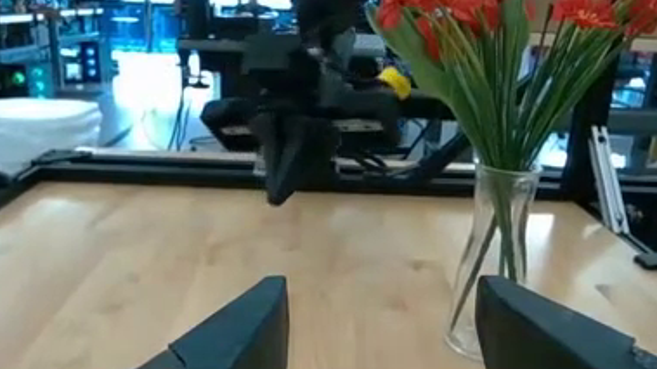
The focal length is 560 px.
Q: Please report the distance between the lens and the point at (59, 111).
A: around 265.6 centimeters
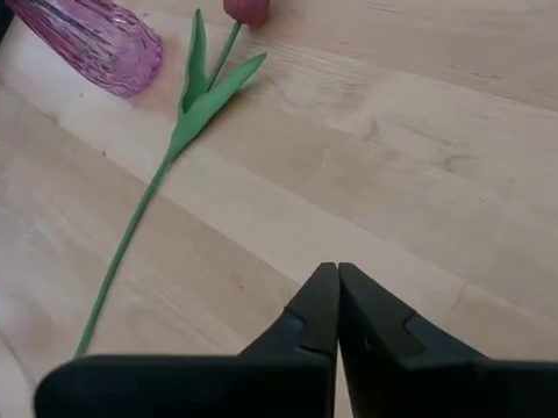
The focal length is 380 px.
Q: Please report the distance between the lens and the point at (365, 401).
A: around 7.4 centimeters
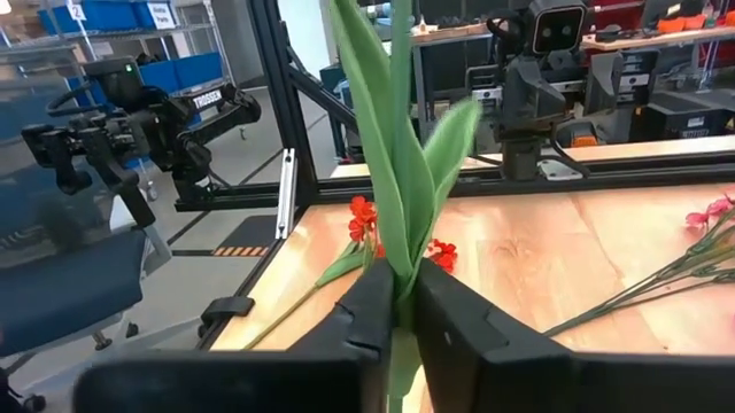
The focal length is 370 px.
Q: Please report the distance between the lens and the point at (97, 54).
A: around 301.4 centimeters
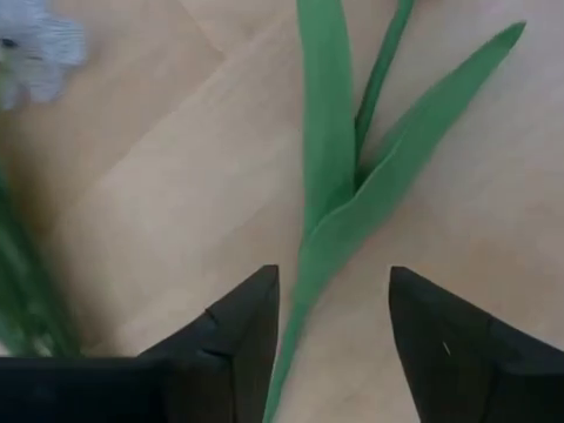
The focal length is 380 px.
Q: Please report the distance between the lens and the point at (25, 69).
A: around 12.8 centimeters
